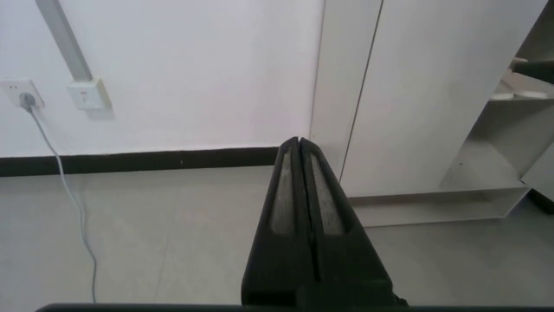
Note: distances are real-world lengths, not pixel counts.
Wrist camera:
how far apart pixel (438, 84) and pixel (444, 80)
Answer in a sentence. Between pixel (438, 84) and pixel (444, 80), the distance is 1.0 cm.
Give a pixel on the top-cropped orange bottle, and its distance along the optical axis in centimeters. I'd need a view that shows the top-cropped orange bottle, and this one doesn't.
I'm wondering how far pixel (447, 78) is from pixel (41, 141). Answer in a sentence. Between pixel (41, 141) and pixel (447, 78), the distance is 88.3 cm.
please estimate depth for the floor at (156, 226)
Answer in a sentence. The camera is separated from the floor at (156, 226) by 66.5 cm.
